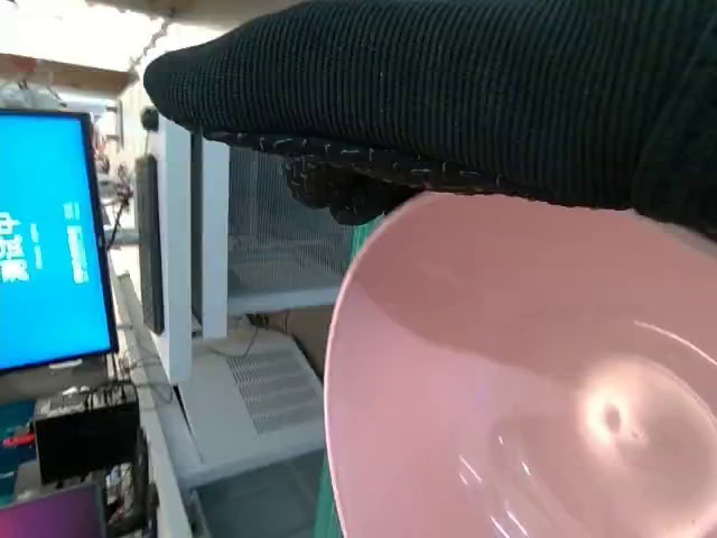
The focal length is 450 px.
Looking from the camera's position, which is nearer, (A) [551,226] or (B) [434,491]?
(A) [551,226]

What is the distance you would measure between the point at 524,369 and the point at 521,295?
35mm

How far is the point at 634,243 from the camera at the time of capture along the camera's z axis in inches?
4.48

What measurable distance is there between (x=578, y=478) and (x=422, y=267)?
3.75 inches

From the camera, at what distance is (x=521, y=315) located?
0.513 ft

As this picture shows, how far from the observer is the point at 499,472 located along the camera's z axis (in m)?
0.175

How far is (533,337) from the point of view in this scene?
0.526ft

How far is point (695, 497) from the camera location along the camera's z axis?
0.437ft

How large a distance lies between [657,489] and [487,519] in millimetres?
59

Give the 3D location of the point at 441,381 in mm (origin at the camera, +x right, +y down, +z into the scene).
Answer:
(33, 44, 175)

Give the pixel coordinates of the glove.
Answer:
(469, 102)

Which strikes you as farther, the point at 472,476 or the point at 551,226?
the point at 472,476

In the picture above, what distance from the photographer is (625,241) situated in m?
0.115

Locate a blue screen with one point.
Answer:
(44, 235)

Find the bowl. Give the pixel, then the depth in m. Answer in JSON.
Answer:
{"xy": [527, 393], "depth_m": 0.171}

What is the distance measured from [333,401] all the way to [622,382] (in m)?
0.099

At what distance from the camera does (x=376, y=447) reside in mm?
170

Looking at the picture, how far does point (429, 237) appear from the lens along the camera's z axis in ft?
0.442

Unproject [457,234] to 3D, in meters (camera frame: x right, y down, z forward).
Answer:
(0.030, -0.010, 0.133)
